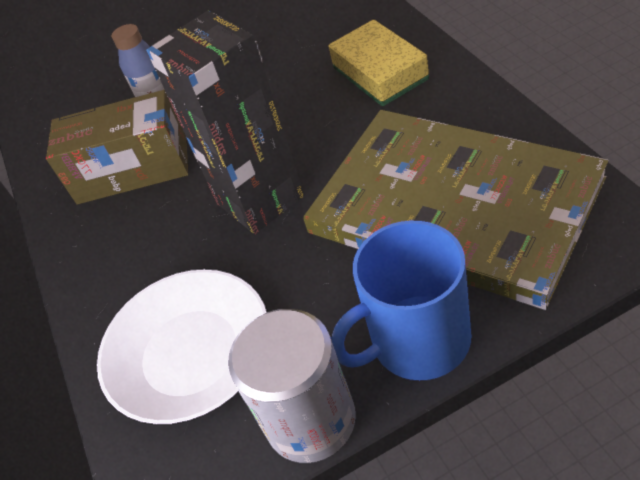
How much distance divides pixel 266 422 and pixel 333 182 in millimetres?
282

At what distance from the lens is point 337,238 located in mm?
694

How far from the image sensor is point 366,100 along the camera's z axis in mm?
825

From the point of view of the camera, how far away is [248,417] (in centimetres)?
59.7

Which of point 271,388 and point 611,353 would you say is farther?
point 611,353

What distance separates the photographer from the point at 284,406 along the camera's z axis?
1.596 feet

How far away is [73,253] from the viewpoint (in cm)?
76.3

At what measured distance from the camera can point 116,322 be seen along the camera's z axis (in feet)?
2.174

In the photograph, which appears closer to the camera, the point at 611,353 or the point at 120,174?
the point at 120,174

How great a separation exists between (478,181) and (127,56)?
16.32 inches

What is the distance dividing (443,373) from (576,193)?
0.208m

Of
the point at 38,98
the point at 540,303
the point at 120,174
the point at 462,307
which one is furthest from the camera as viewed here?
the point at 38,98

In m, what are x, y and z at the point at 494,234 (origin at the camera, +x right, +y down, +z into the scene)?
(0.154, -0.005, 0.637)

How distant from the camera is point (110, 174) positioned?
30.96 inches

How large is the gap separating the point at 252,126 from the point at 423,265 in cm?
19.8

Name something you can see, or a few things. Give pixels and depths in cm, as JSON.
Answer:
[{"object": "can", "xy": [293, 384], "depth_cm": 48.1}, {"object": "mug", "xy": [410, 279], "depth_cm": 61.6}]

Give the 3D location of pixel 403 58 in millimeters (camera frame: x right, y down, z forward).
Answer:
(93, -202, 805)

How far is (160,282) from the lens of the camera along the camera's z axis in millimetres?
682
